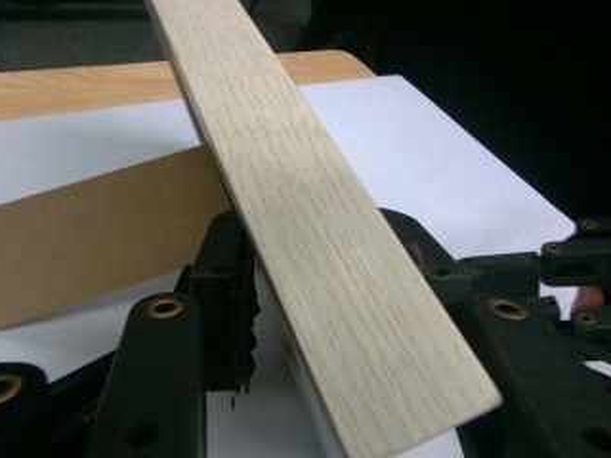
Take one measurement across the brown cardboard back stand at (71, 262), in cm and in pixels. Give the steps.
True size ≈ 5.9 cm
Edge pixels: (51, 191), (83, 301)
Apparent size = √((83 − 51)² + (301 − 191)²) = 115 px
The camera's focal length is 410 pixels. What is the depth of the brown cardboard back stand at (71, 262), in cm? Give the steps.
Depth = focal length × true size / apparent size = 410 × 5.9 / 115 = 21.0 cm
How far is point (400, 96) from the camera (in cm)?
50.3
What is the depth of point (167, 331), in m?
0.067
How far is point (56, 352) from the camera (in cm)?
21.8
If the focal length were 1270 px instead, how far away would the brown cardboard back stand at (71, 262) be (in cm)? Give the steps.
Depth = focal length × true size / apparent size = 1270 × 5.9 / 115 = 65.2 cm
